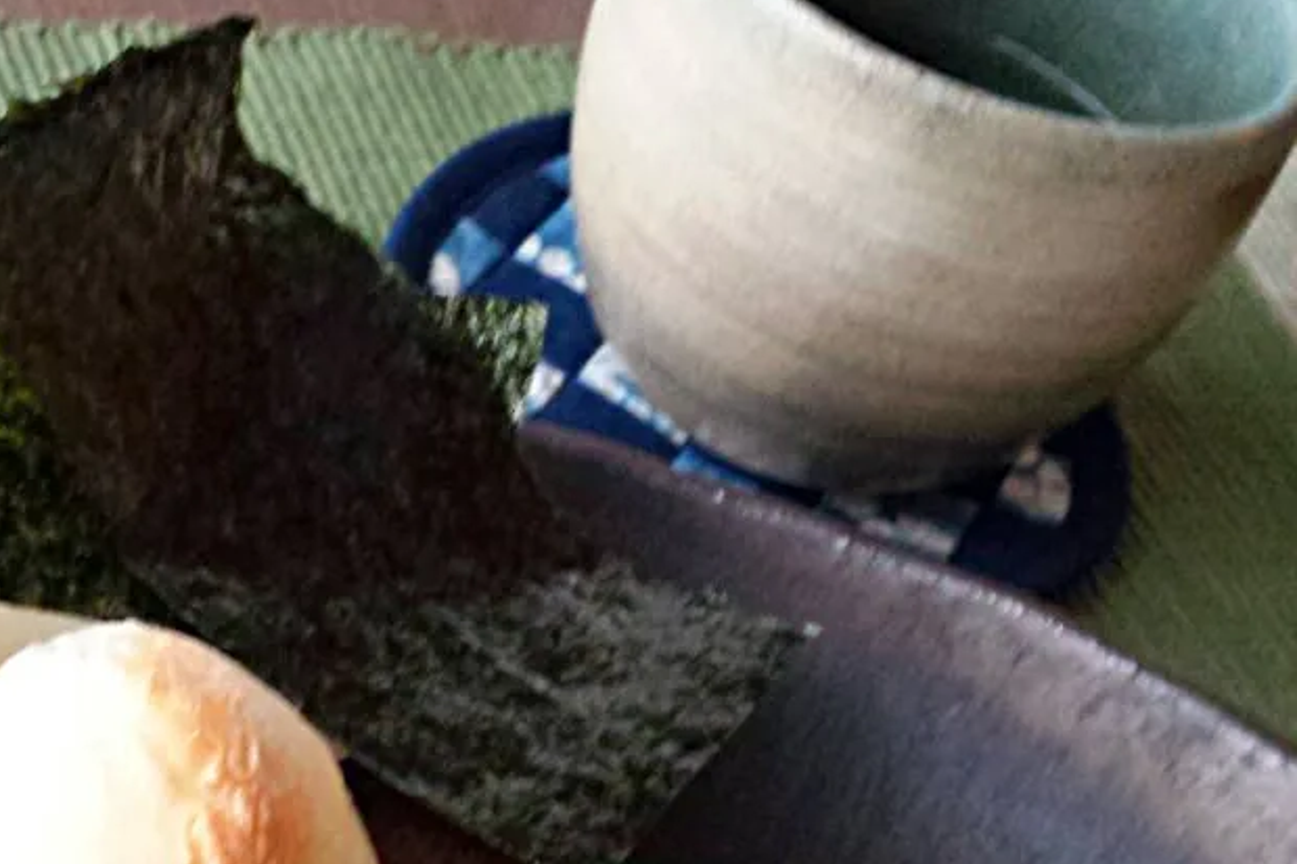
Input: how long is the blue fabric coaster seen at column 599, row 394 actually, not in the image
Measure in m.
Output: 0.105 m
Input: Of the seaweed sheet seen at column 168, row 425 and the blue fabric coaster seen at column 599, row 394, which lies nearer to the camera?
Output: the seaweed sheet
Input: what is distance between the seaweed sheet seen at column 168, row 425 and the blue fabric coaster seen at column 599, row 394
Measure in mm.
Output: 95 mm
